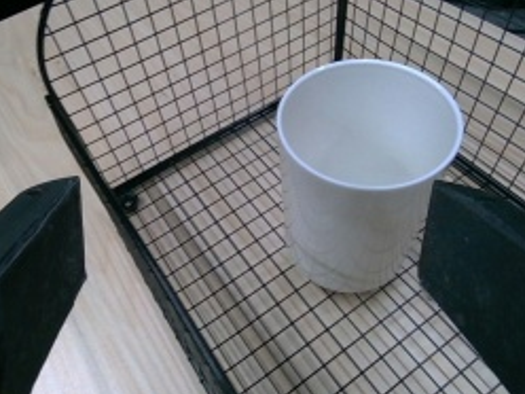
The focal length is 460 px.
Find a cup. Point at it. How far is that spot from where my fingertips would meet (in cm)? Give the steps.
Where the fingertips would meet: at (243, 196), depth ≈ 11.2 cm
Cup: at (367, 170), depth ≈ 25.0 cm
Forward = object depth - fingertip depth = 25.0 - 11.2 = 13.8 cm
Right of the fingertips ≈ 7.8 cm
Down from the fingertips ≈ -0.6 cm
Straight-line distance = sqrt(forward^2 + right^2 + down^2) = sqrt(13.8^2 + 7.8^2 + (-0.6)^2) = 15.9 cm
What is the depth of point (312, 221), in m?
0.199
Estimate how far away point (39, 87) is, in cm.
41.3
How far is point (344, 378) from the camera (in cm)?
22.8
